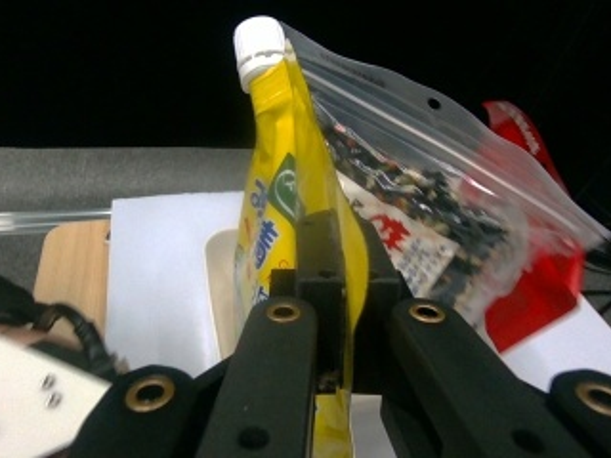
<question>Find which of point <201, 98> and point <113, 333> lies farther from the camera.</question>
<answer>I'd go with point <201, 98>.</answer>
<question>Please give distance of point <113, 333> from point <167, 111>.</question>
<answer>Close to 1.03 metres.</answer>
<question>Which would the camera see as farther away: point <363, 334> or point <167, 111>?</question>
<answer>Point <167, 111>, by depth.</answer>
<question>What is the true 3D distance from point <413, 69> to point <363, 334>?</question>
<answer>Roughly 1.36 metres in a straight line.</answer>
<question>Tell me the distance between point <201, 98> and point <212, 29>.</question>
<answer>I'd say 0.22 metres.</answer>
